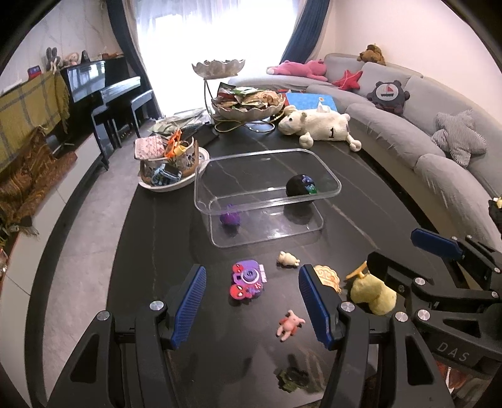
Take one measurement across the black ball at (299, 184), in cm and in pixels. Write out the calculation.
Actual size ≈ 5.7 cm
Opposite edges: (285, 186), (314, 183)
Size in the image = sqrt((314 - 285)^2 + (186 - 183)^2) = 29 px
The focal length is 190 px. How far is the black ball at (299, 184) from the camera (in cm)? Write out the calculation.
Distance from the camera = focal length * actual size / size in the image = 190 * 5.7 / 29 = 37.3 cm
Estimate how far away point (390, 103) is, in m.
1.058
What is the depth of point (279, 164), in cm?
39.1
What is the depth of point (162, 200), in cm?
42.5
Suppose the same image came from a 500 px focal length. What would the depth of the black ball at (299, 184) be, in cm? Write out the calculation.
Distance from the camera = focal length * actual size / size in the image = 500 * 5.7 / 29 = 98.3 cm
